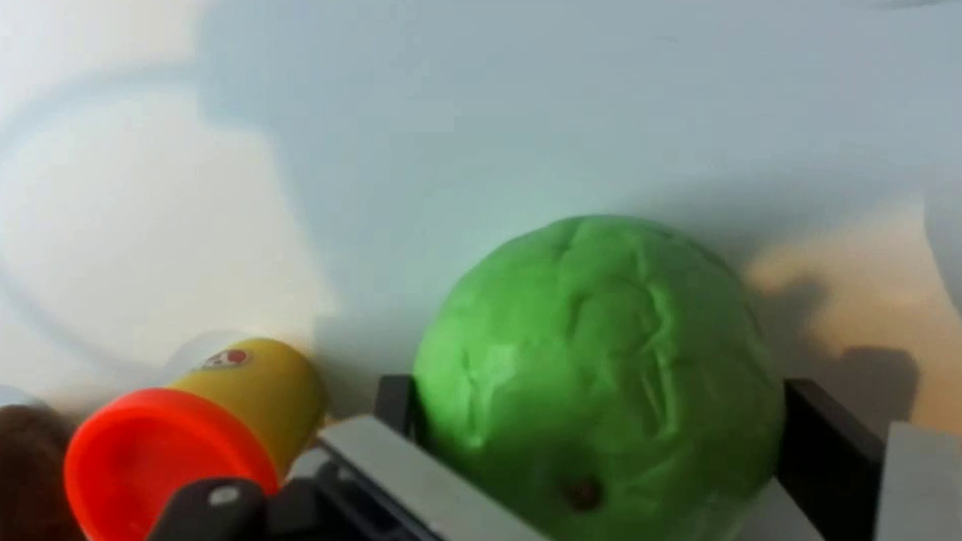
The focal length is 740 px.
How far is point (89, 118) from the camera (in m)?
0.203
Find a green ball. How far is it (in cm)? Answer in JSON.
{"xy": [606, 372], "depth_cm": 12.8}
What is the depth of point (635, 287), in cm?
13.5
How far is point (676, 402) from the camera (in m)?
0.126
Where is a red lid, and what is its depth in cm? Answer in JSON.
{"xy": [164, 462], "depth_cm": 17.4}
